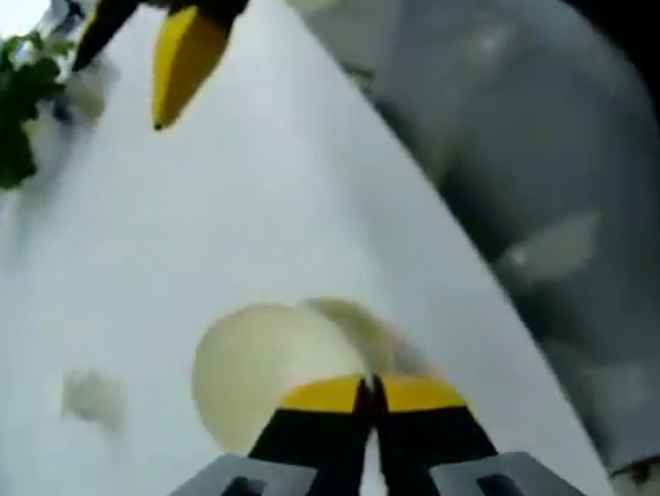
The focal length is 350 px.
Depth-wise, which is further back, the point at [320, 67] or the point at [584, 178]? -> point at [320, 67]
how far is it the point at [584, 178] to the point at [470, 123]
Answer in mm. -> 106
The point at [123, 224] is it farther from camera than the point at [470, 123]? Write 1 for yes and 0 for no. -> 1
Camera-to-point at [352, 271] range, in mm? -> 282
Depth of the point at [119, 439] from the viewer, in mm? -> 295
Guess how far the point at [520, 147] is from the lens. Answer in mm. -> 221
